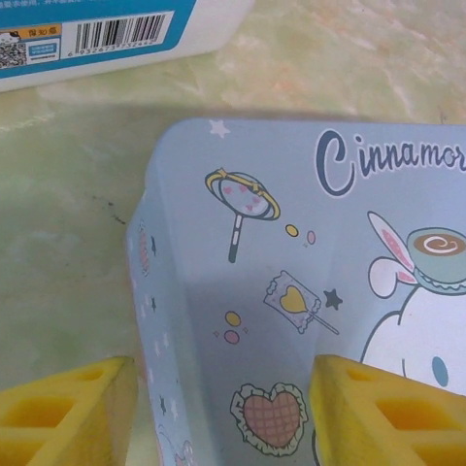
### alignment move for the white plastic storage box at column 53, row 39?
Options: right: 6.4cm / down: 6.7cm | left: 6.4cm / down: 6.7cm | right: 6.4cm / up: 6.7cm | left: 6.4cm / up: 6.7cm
left: 6.4cm / up: 6.7cm

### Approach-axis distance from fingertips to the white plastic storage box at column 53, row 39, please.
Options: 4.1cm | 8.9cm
8.9cm

